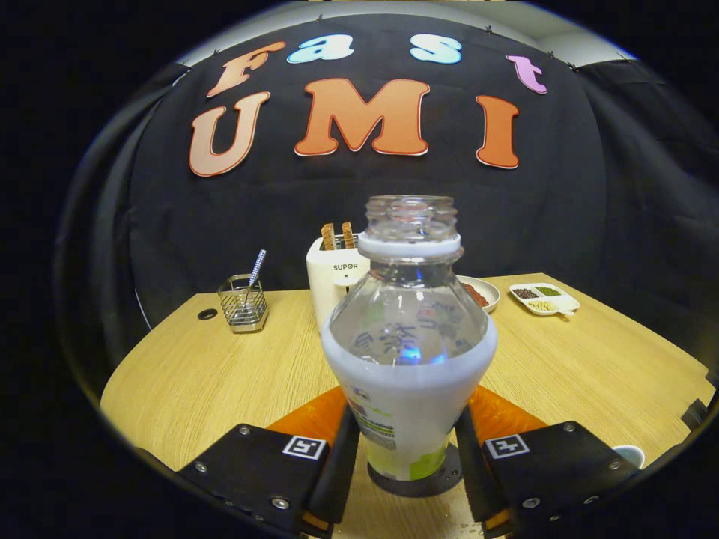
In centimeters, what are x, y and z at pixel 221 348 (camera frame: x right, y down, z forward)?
(-25.6, 15.3, 36.8)

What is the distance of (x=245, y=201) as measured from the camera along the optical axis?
593 mm

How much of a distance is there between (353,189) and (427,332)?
579 millimetres

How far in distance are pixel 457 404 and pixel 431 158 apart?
658 millimetres

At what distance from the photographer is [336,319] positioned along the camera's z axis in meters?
0.088

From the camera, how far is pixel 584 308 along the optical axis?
0.384 meters

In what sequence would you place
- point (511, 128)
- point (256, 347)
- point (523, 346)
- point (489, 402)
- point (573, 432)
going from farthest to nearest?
point (511, 128) > point (256, 347) > point (523, 346) > point (489, 402) > point (573, 432)

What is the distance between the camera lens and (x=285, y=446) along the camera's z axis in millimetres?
66

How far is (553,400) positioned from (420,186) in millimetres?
608

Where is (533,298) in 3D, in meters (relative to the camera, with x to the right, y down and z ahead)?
(0.381, 0.072, 0.441)

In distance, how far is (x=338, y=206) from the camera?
1.976ft

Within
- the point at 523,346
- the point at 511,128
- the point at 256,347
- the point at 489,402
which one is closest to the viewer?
the point at 489,402

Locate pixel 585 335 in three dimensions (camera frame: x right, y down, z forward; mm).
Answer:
(419, 144, 301)

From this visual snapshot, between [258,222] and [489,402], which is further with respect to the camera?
[258,222]

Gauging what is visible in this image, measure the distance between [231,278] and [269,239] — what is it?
7.93 inches

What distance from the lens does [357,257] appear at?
345mm

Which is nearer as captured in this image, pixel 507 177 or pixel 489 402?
pixel 489 402

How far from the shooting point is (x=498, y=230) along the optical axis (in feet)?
2.128

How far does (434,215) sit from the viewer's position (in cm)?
7.3

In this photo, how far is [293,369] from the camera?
32.0 centimetres

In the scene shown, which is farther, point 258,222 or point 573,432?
point 258,222

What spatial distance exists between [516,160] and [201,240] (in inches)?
39.34

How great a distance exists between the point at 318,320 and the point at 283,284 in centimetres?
30.9
